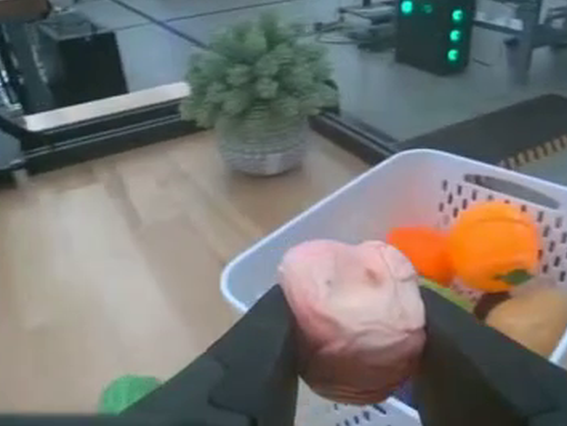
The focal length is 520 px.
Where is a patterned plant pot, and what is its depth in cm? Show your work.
Location: (265, 152)
Endpoints: (222, 152), (306, 145)
Apparent size = √((306 - 222)² + (152 - 145)²) = 84 px
True size ≈ 8.3 cm
Distance = focal length · true size / apparent size = 520 · 8.3 / 84 = 51.4 cm
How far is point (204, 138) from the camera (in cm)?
60.5
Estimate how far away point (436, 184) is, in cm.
36.3
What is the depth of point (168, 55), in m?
3.71
